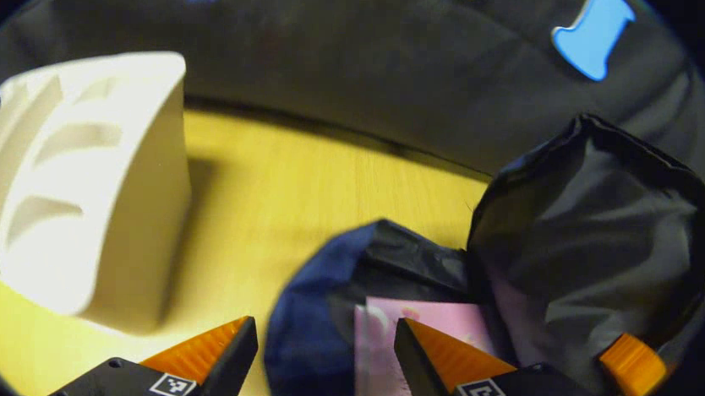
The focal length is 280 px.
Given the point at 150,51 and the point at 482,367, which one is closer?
the point at 482,367

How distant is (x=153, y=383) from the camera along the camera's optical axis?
5.1 centimetres

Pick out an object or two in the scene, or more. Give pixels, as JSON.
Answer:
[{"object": "pink book", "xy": [392, 362]}, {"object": "yellow counter", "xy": [265, 188]}, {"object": "blue schoolbag", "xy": [307, 341]}]

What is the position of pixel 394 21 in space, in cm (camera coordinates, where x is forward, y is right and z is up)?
(23.9, 5.1, 22.4)

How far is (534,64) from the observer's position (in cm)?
27.2

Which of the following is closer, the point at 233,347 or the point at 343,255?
the point at 233,347

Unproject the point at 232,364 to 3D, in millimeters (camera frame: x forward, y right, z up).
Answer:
(92, -53, -86)

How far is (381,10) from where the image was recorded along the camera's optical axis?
0.740 ft

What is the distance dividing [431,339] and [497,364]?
4.1cm

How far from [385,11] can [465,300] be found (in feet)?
1.290

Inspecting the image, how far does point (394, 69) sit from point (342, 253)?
259mm

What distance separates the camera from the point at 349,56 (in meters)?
0.286

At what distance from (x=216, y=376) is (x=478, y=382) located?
0.099 m

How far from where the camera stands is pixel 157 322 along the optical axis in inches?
7.70

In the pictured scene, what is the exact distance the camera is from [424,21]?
0.778 ft

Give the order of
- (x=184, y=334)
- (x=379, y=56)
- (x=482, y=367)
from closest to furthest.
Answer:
(x=482, y=367), (x=184, y=334), (x=379, y=56)

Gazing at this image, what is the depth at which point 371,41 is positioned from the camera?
0.874 ft

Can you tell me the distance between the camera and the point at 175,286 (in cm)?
22.9
